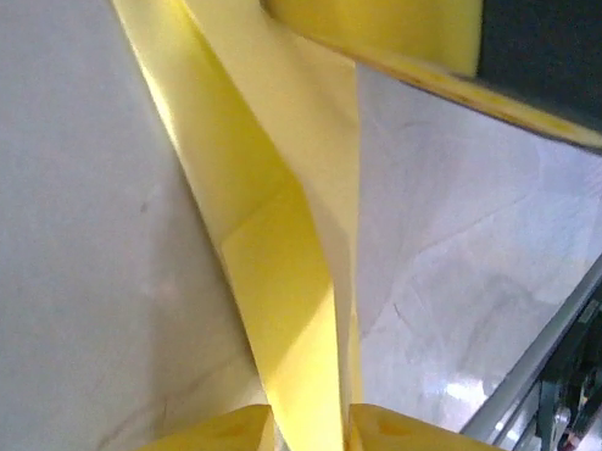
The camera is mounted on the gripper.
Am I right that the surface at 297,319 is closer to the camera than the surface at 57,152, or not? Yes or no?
No
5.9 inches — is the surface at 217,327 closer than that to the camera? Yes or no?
Yes
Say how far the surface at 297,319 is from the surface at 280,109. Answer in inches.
Approximately 1.7 inches
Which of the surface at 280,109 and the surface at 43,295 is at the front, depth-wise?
The surface at 43,295
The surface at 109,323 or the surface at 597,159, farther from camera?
The surface at 597,159
